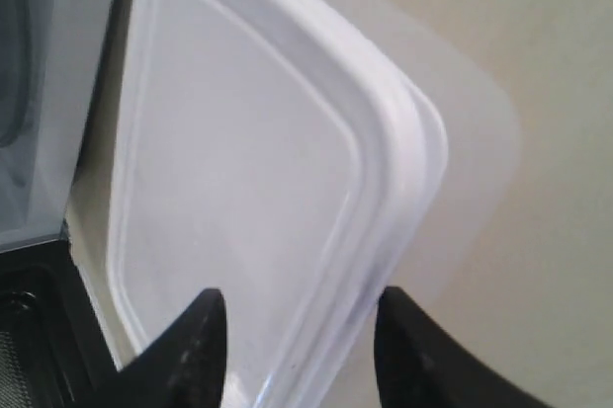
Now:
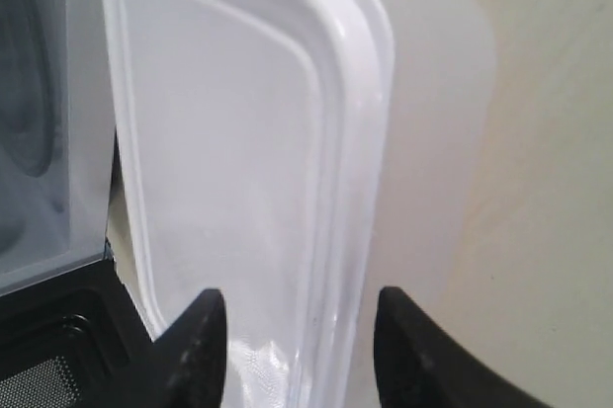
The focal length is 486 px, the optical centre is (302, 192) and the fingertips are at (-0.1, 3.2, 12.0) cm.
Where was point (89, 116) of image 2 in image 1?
[65, 93]
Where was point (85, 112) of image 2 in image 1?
[62, 88]
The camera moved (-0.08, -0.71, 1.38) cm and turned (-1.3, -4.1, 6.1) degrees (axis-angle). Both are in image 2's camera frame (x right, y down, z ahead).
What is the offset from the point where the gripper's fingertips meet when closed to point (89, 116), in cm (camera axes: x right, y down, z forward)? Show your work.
Match in image 1: (65, 93)
Lens distortion: small
Without the rotation = (65, 93) rotated by (1.3, 4.1, -6.1) degrees = (96, 108)
Parallax in y = 108 - 116 = -8 px, too small to triangulate
Depth ≈ 30.9 cm
Right of the camera = (x - centre x) × depth / focal length = (89 - 302) × 30.9 / 486 = -13.5 cm
Down from the camera = (y - centre y) × depth / focal length = (116 - 192) × 30.9 / 486 = -4.8 cm
From the fingertips = (right, down, depth) - fingertips = (-13.5, -4.8, 30.9) - (-0.1, 3.2, 12.0) = (-13.4, -8.0, 18.9) cm
If I closed now, would that point be between the fingertips? no
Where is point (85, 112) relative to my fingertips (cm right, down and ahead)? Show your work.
Match in image 1: (62, 88)
Lens distortion: small
Without the rotation = (62, 88) rotated by (1.3, 4.1, -6.1) degrees = (93, 104)
Parallax in x = 93 - 85 = 8 px, too small to triangulate
Depth ≈ 30.4 cm
Right of the camera = (x - centre x) × depth / focal length = (85 - 302) × 30.4 / 486 = -13.6 cm
Down from the camera = (y - centre y) × depth / focal length = (112 - 192) × 30.4 / 486 = -5.0 cm
From the fingertips = (right, down, depth) - fingertips = (-13.6, -5.0, 30.4) - (-0.1, 3.2, 12.0) = (-13.5, -8.2, 18.4) cm
If I closed now, would that point be between the fingertips? no
